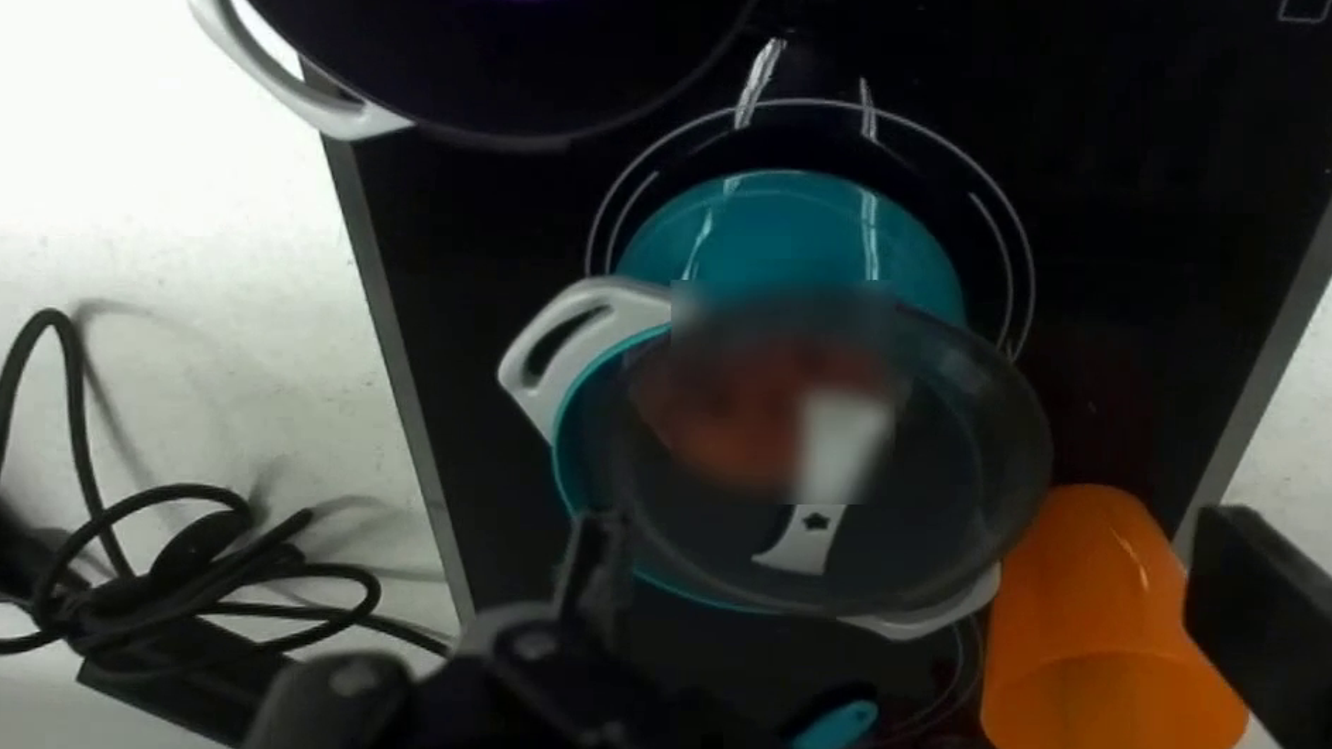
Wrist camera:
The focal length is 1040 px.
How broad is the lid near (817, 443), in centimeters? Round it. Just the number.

12

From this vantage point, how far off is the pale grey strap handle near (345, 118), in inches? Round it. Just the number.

9

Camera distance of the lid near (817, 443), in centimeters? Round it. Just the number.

25

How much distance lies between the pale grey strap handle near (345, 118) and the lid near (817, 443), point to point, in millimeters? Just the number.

129

